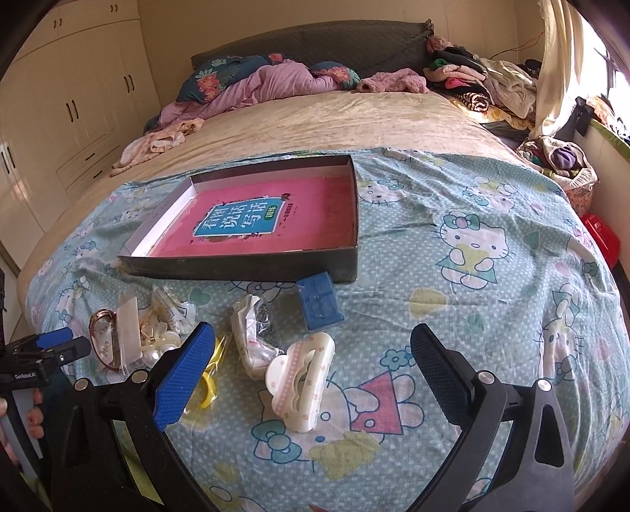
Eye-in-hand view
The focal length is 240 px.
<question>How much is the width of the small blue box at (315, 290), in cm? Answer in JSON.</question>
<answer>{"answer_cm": 2.9}</answer>
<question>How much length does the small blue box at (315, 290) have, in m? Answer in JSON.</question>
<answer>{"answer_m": 0.044}</answer>
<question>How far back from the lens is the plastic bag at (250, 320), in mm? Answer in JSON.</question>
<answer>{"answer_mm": 188}</answer>
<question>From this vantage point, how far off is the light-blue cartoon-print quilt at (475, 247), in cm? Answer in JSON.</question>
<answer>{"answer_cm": 22.4}</answer>
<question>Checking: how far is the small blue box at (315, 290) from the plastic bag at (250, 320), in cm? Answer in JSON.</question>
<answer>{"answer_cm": 5.9}</answer>
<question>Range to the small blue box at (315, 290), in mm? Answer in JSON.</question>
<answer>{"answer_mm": 198}</answer>
